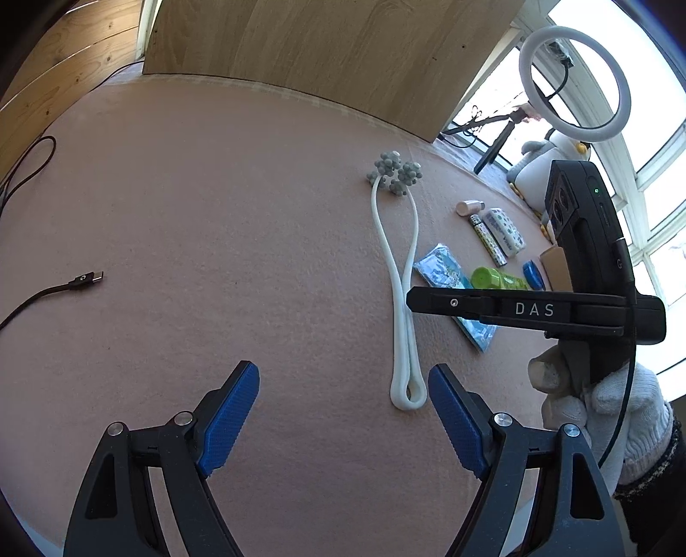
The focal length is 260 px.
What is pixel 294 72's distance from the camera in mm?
299

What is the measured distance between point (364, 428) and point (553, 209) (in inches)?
8.34

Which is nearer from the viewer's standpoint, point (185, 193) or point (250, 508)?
point (250, 508)

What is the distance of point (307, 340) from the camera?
6.53 inches

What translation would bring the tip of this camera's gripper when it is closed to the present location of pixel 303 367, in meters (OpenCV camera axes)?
(-0.025, 0.012, 0.026)

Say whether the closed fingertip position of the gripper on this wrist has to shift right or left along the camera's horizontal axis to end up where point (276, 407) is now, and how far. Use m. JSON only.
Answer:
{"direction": "left", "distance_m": 0.039}

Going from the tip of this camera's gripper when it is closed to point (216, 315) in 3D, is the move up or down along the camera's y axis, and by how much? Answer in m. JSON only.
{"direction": "up", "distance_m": 0.020}

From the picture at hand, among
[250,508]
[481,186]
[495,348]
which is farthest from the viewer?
[481,186]

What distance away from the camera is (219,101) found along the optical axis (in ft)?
0.810

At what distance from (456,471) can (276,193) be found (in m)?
0.277

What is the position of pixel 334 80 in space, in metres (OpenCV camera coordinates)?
(-0.016, -0.336, 0.320)

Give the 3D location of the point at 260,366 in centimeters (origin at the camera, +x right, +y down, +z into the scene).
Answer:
(-5.0, 4.4, 14.6)

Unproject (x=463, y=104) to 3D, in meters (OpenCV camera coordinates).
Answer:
(0.255, -0.402, 0.416)

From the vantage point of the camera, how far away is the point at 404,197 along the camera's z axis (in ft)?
0.938

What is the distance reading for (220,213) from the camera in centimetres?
18.0

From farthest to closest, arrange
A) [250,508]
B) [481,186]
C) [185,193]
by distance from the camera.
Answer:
[481,186]
[185,193]
[250,508]

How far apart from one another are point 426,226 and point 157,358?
277 millimetres

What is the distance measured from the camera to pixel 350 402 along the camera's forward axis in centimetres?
15.8

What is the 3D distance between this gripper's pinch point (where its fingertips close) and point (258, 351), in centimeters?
5.5

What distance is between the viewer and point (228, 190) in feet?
0.630

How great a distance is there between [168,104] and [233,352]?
321 millimetres

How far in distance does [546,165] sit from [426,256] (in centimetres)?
55.9

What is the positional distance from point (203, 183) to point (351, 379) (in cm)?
19.3

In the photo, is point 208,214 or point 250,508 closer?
point 250,508

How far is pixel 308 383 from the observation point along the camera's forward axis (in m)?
0.154

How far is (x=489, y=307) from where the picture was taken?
0.383ft

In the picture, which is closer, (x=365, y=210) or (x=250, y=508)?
(x=250, y=508)
